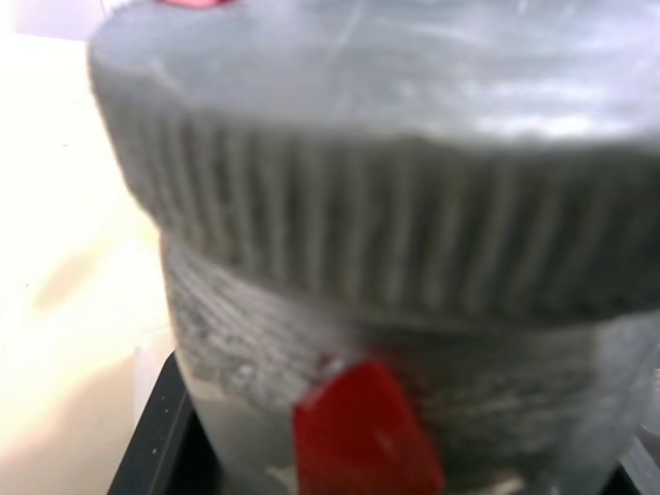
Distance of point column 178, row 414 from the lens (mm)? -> ~68 millimeters.
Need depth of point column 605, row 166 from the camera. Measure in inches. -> ~4.1 inches.
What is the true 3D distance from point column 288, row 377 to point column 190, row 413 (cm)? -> ~2.0 centimeters.
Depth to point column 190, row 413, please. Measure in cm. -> ~6.9 centimeters.
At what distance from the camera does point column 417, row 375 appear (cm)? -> ~7.5 centimeters.
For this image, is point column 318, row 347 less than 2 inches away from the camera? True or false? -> False.
